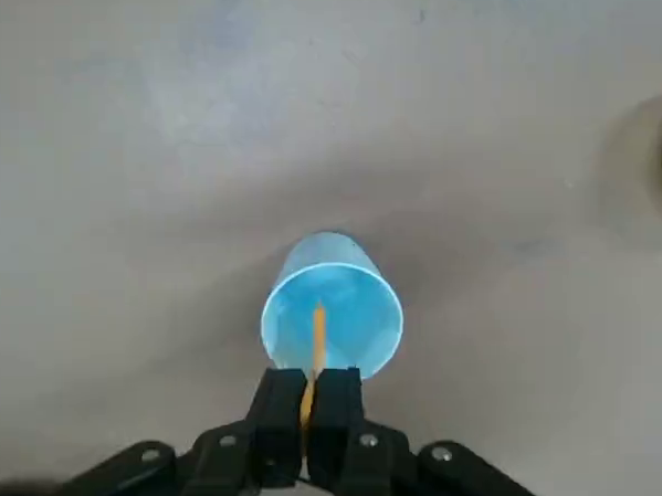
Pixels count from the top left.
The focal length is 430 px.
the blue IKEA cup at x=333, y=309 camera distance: 29.3 centimeters
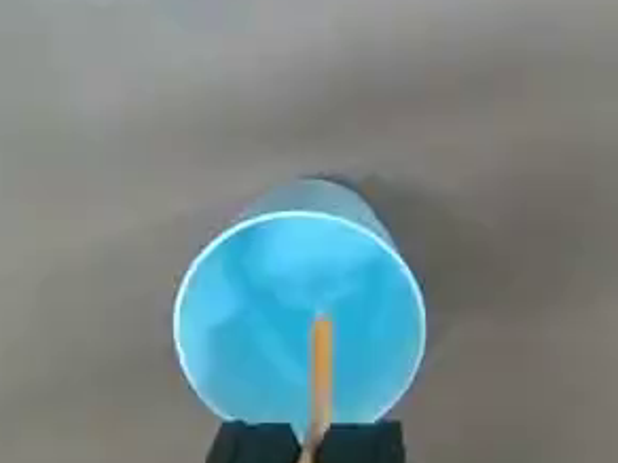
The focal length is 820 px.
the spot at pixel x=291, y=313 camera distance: 32.0 centimeters
